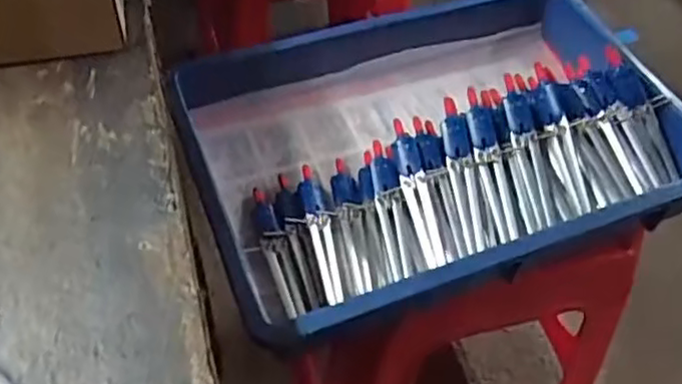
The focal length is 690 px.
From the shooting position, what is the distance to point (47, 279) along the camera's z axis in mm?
391

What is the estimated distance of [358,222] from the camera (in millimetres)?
589

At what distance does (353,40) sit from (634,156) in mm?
279

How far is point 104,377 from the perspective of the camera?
35.6 cm

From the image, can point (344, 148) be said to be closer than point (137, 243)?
No

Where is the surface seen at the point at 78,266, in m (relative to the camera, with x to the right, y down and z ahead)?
(-0.149, 0.042, 0.397)

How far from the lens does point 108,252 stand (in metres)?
0.404

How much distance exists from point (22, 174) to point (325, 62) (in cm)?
31.0

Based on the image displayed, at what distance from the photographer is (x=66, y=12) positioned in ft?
1.468

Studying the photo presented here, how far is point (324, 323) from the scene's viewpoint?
47.2 cm

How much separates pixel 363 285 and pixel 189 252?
203mm

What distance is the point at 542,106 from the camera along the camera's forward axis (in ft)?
1.958

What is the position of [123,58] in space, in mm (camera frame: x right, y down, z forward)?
(-153, -94, 487)

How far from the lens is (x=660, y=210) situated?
56.4cm

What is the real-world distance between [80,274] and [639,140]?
0.475 meters

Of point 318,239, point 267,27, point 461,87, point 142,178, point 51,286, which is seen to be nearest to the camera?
point 51,286

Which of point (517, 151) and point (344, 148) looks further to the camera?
point (344, 148)

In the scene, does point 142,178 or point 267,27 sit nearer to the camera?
point 142,178

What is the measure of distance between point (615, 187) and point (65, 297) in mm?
449

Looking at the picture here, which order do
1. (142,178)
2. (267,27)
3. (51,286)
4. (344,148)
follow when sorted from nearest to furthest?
(51,286), (142,178), (344,148), (267,27)

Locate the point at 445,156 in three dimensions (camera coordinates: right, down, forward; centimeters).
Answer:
(9.0, -3.1, 59.1)

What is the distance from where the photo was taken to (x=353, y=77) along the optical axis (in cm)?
67.7

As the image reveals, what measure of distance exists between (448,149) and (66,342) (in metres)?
0.341
